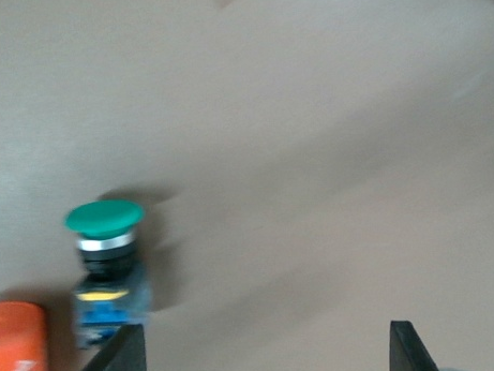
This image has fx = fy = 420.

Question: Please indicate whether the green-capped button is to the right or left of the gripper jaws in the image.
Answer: Left

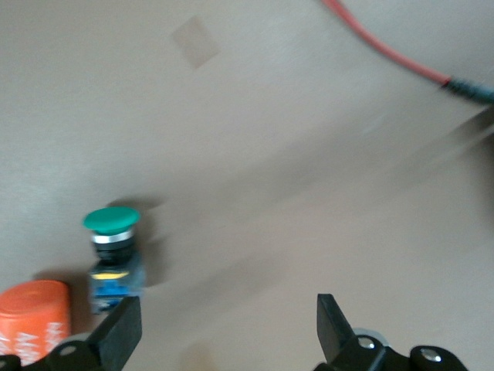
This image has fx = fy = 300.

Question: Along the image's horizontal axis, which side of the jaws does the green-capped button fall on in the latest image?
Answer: Left

